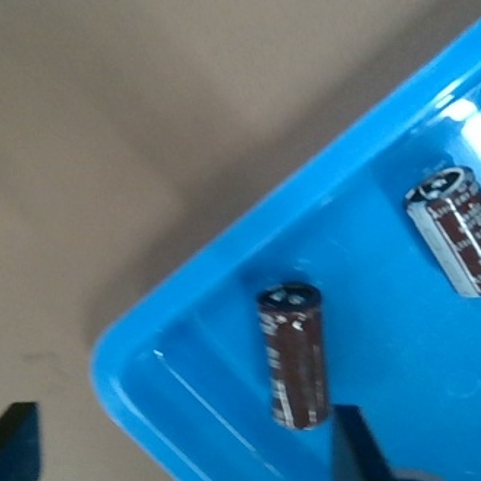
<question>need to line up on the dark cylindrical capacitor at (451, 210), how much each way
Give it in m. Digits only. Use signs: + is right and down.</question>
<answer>(+0.098, -0.064)</answer>
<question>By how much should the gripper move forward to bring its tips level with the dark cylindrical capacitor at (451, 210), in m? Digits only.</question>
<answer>0.057</answer>
